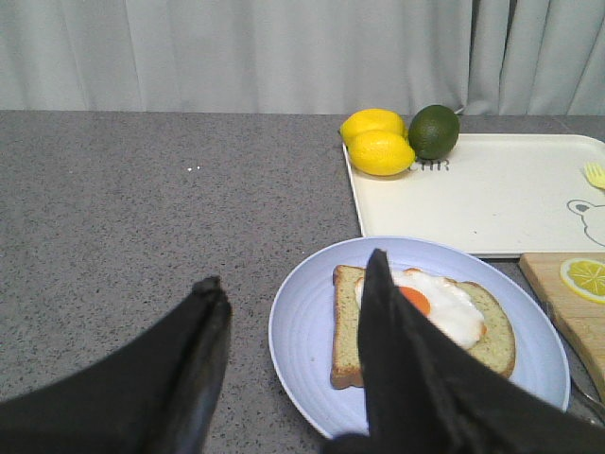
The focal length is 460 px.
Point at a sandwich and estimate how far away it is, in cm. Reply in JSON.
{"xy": [449, 307], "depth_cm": 37.6}
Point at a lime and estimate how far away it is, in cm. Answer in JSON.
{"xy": [434, 130], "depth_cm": 60.6}
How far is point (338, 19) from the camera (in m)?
0.677
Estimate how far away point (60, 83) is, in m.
0.713
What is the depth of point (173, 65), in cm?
69.9
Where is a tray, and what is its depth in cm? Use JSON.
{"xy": [473, 199], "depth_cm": 56.6}
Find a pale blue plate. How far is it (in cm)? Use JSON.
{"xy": [302, 351], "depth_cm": 36.6}
